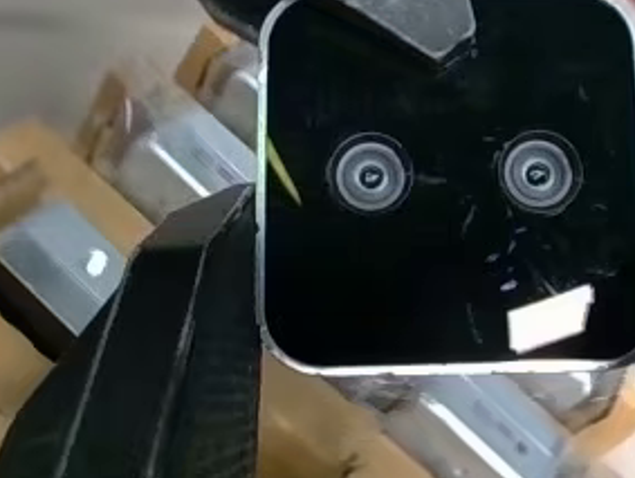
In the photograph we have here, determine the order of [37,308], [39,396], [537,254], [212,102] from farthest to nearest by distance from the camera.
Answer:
[212,102], [37,308], [537,254], [39,396]

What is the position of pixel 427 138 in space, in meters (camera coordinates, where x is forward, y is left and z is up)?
(0.096, -0.012, 0.011)

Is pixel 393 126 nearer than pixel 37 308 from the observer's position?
Yes

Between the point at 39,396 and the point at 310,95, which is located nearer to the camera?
the point at 39,396

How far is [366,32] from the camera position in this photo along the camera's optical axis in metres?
0.094

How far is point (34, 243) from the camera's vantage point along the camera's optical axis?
18.1 centimetres

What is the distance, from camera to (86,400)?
0.068 meters

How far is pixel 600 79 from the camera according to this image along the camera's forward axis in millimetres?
96

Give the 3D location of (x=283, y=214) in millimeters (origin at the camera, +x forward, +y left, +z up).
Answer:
(97, 4, 3)

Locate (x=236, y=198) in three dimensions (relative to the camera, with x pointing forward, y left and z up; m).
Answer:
(0.099, 0.009, 0.005)

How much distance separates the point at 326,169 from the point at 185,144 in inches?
4.70

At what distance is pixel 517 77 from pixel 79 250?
4.54 inches

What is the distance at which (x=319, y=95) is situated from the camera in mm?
96

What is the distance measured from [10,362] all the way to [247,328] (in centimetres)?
9.5

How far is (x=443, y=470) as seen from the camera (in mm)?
208

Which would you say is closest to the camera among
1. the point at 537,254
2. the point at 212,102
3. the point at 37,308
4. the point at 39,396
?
the point at 39,396

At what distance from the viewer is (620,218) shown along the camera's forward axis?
9.5 cm

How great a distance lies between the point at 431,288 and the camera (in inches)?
3.78

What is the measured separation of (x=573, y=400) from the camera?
0.237 m
